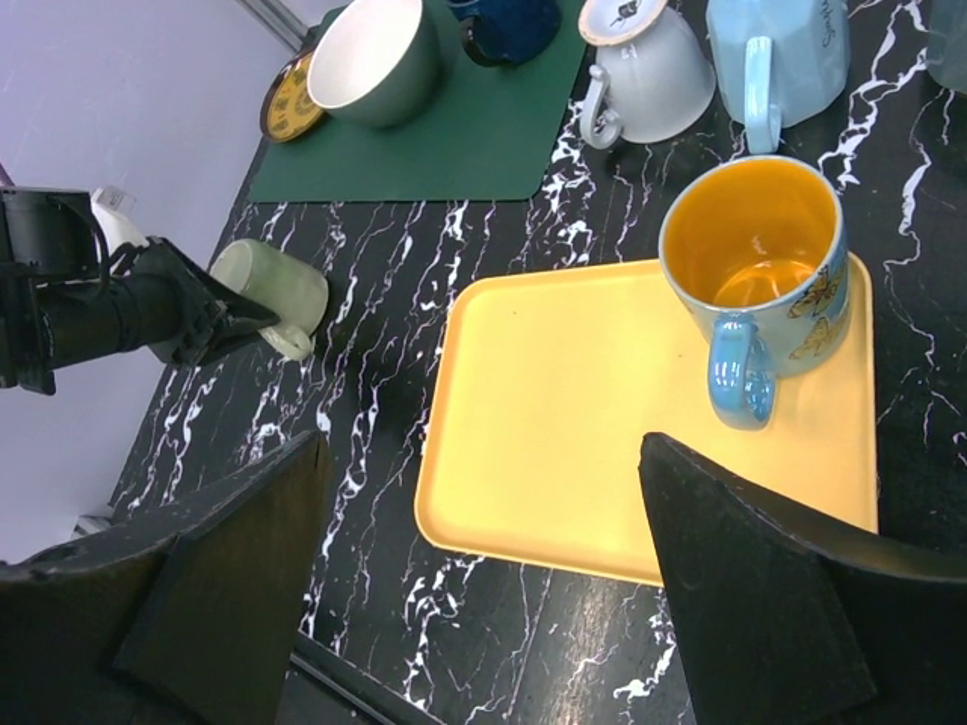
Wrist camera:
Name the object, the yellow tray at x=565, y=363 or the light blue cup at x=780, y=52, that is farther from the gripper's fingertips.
the light blue cup
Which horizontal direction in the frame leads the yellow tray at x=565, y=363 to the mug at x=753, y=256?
right
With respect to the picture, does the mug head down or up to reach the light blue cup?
up
